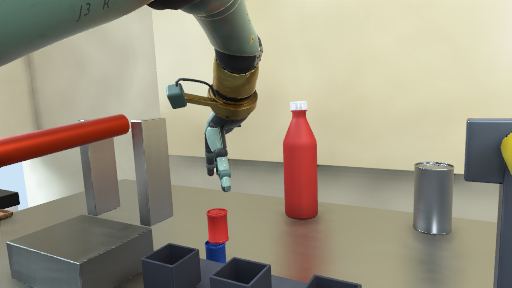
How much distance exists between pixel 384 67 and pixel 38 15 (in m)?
1.012

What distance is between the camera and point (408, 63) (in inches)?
39.01

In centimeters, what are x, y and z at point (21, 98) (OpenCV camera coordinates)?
(-121.9, -23.6, 188.9)

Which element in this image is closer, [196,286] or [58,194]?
[196,286]

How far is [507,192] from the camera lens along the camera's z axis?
277 mm

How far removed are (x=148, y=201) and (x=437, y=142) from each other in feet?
2.583

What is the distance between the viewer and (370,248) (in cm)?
60.4

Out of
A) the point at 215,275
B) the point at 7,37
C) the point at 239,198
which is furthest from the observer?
the point at 239,198

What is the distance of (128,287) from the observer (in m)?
0.515

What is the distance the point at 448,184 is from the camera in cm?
63.1

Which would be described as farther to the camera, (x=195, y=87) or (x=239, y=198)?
(x=195, y=87)

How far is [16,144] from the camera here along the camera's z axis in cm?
45.8

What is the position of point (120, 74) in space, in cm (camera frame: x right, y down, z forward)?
(-60.0, -30.8, 160.9)

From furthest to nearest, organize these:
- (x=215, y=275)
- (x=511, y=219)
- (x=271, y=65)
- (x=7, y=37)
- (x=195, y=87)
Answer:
1. (x=195, y=87)
2. (x=271, y=65)
3. (x=215, y=275)
4. (x=511, y=219)
5. (x=7, y=37)

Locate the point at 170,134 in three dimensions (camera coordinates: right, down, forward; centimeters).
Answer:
(-33.8, -3.8, 143.8)

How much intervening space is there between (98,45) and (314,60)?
41.61 inches

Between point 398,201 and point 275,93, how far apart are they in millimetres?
515

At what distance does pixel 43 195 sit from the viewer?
2.043 m

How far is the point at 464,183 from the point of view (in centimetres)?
102.9

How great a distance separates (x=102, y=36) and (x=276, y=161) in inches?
39.74

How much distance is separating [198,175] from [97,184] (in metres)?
0.850

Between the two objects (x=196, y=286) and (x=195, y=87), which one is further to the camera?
(x=195, y=87)

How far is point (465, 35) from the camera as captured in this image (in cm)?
91.9
